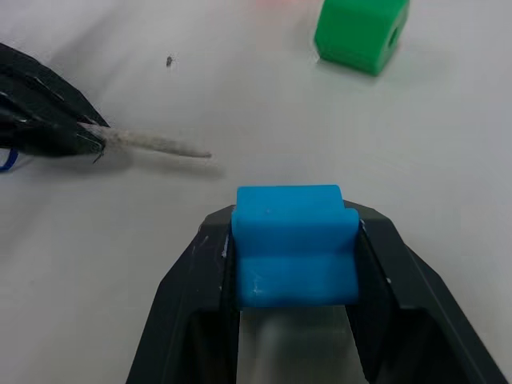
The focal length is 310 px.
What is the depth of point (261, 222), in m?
0.07
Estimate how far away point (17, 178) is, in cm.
13.8
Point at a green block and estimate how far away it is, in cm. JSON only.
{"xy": [359, 32], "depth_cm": 12.8}
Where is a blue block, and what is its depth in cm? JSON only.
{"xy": [294, 239], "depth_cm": 7.3}
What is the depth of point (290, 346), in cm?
8.8
